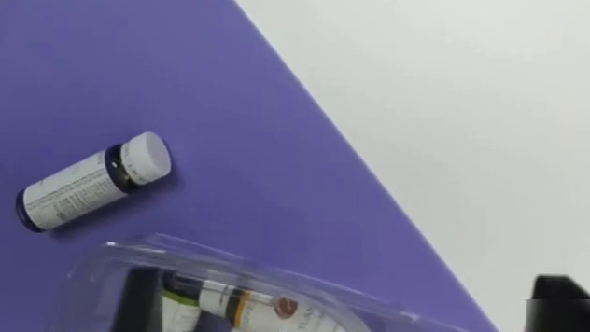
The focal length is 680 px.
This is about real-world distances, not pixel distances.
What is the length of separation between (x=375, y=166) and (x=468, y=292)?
66mm

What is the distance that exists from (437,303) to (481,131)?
0.246 feet

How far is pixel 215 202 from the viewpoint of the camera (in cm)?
32.4

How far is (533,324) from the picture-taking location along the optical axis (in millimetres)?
163

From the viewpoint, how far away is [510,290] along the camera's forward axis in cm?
29.1

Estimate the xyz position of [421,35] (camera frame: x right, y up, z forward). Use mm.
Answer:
(51, 53, 296)

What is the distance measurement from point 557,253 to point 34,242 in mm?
253

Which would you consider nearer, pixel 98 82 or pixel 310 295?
pixel 310 295

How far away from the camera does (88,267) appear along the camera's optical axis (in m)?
0.344

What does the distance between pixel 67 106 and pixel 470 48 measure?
195 millimetres

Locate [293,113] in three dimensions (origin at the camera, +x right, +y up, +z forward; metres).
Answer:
(-0.001, 0.023, 0.312)

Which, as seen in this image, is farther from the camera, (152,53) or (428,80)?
(152,53)

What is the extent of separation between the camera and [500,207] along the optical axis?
29.1cm

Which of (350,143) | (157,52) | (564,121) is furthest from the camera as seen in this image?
(157,52)

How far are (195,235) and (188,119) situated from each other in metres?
0.056

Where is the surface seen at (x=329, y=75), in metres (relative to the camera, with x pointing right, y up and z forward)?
(0.014, 0.040, 0.307)

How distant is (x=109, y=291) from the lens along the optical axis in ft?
1.120

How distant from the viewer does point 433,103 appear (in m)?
0.296

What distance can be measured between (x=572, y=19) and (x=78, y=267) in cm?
25.2

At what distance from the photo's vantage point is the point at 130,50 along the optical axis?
33.2 cm

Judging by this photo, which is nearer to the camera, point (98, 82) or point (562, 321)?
point (562, 321)

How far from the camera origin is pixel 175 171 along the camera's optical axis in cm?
32.9

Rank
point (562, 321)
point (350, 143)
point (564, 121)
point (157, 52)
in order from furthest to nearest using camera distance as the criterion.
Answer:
point (157, 52) → point (350, 143) → point (564, 121) → point (562, 321)
